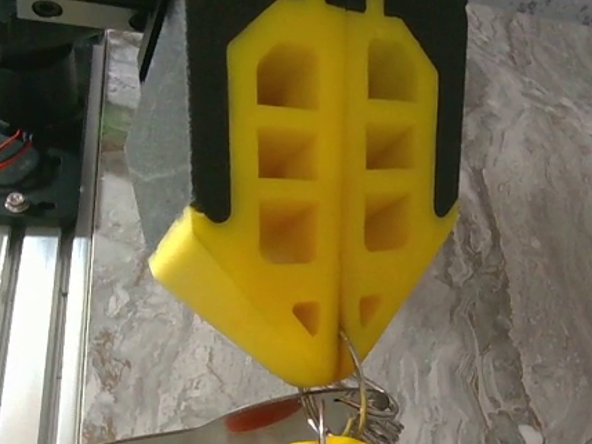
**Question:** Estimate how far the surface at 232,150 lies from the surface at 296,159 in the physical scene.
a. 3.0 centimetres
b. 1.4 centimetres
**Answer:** b

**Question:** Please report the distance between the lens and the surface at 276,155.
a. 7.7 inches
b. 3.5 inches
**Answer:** b

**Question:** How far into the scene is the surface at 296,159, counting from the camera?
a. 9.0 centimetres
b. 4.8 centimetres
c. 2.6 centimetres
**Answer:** a

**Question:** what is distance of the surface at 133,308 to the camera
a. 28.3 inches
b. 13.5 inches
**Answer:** b

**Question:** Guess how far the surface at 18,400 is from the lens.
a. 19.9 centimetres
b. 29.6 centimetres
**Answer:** b

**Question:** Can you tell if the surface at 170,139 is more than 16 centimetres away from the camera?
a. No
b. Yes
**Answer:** a

